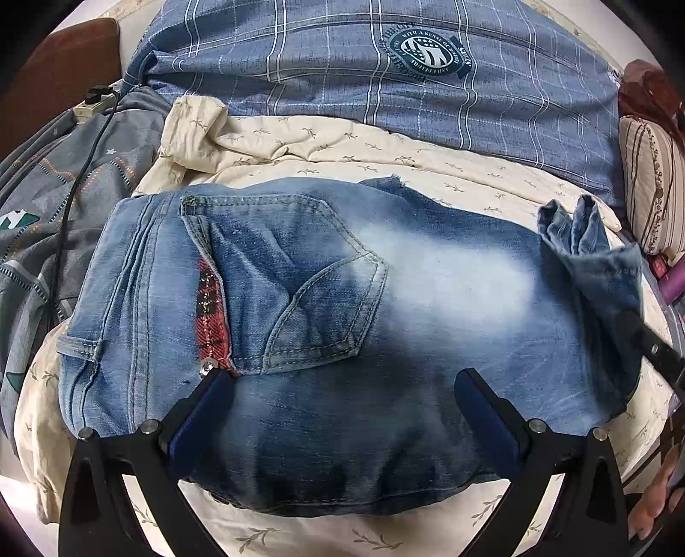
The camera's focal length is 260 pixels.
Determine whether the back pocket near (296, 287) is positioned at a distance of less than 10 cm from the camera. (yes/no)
no
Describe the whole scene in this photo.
A bundled piece of blue denim lies on a cream sheet with a small leafy print, between the two dark fingers of a gripper. Behind it is a blue fabric item with white lines and a round emblem, and a grey patterned cloth lies to the left. A striped cushion-like item is partly visible at the right edge.
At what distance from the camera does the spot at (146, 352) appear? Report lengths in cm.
10.7 cm
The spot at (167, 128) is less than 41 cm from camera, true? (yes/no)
yes
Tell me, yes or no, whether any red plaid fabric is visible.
Yes, a strip of red plaid fabric is visible beside the denim pocket.
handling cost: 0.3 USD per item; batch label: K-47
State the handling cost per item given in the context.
0.3 USD per item
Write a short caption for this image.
A gripper reaches toward bundled blue denim on a patterned cream sheet.
